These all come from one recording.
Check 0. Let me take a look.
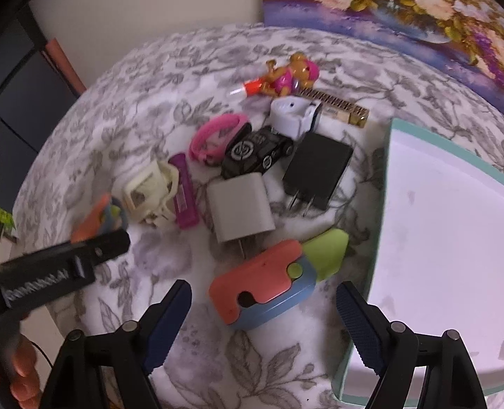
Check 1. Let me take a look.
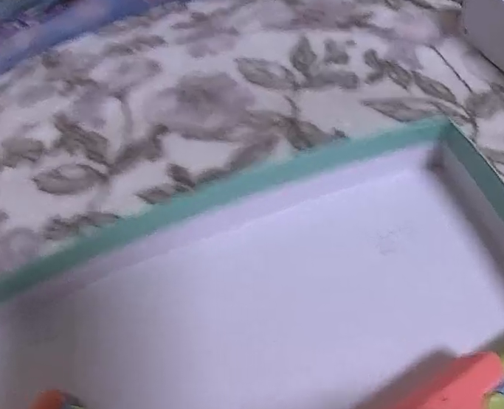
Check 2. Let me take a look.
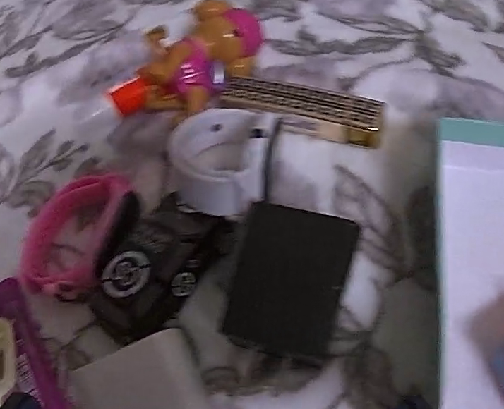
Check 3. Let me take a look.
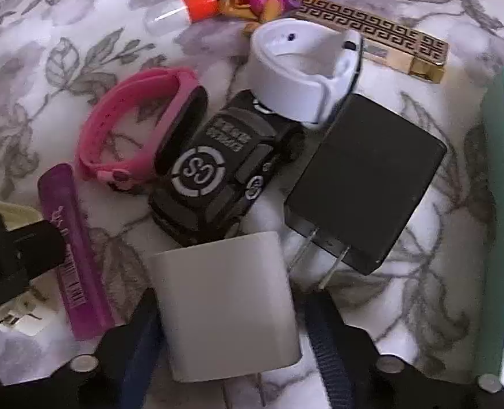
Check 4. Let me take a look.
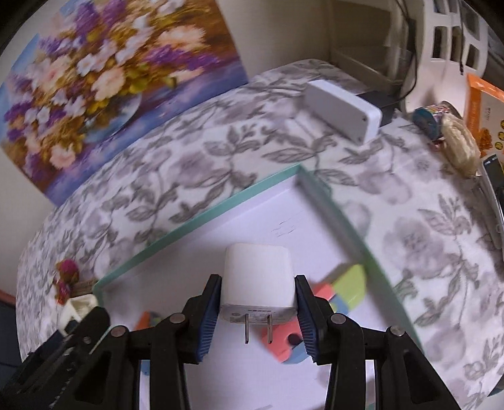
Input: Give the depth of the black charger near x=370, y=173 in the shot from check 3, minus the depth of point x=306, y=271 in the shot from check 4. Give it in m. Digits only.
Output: -0.062
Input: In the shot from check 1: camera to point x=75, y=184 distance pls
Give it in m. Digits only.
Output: 0.267
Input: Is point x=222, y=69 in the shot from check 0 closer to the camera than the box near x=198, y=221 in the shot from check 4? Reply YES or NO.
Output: NO.
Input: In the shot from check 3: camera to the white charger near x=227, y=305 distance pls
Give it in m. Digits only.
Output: 0.099
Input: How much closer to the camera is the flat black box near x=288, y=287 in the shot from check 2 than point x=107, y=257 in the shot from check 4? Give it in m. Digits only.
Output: 0.094
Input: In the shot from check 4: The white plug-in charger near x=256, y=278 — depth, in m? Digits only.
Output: 0.101
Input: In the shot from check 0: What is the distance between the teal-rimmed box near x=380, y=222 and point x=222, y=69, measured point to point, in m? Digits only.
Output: 0.304
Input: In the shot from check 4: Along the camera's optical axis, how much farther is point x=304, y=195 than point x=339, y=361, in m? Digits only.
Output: 0.161
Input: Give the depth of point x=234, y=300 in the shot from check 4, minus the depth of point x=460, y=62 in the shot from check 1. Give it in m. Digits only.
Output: -0.184
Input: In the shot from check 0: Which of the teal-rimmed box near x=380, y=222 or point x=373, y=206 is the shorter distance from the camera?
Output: teal-rimmed box near x=380, y=222
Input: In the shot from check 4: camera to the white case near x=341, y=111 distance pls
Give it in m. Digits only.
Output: 0.221
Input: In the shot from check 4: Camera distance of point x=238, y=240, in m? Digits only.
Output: 0.202
